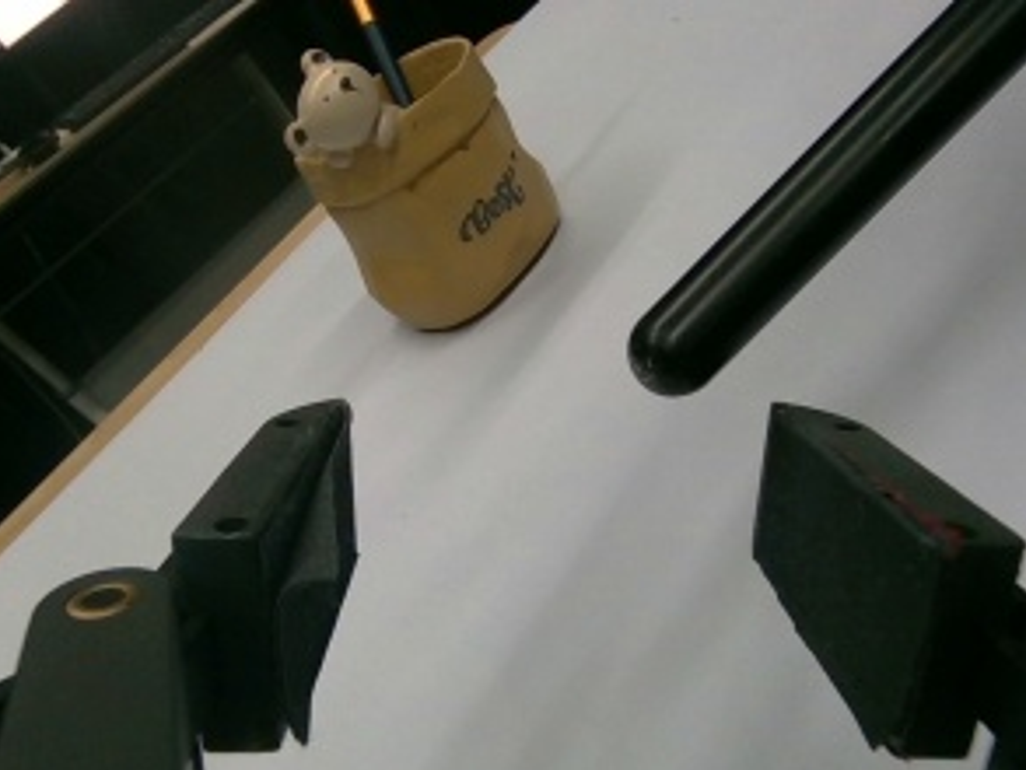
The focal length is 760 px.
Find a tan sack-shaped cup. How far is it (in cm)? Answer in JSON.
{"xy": [425, 176], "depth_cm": 25.8}
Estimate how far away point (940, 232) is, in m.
0.20
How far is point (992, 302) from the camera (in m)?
0.18
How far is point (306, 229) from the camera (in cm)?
54.2
